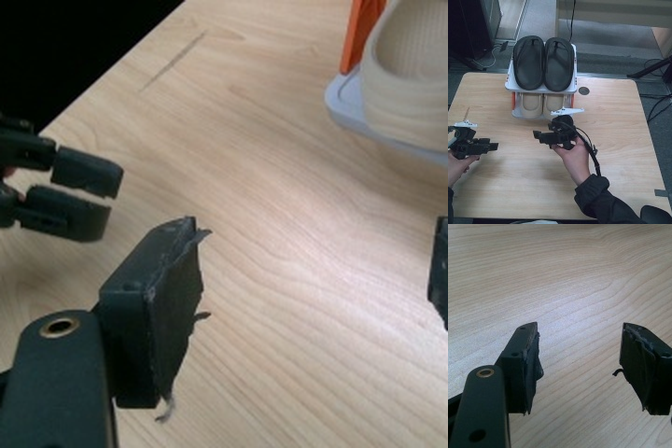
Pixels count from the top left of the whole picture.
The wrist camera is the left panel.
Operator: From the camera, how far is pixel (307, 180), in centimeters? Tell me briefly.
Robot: The estimated depth of pixel (307, 180) from the camera is 25.7 centimeters.
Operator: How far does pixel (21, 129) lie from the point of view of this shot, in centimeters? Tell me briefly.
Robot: The estimated depth of pixel (21, 129) from the camera is 26.7 centimeters.
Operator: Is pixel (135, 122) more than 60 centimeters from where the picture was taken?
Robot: nope
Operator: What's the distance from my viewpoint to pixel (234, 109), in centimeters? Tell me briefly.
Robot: Pixel (234, 109) sits 32.4 centimeters from the camera.
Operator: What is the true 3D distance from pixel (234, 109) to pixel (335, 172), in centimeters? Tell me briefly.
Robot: distance from pixel (234, 109) to pixel (335, 172) is roughly 11.3 centimeters
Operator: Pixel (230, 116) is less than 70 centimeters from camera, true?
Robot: yep
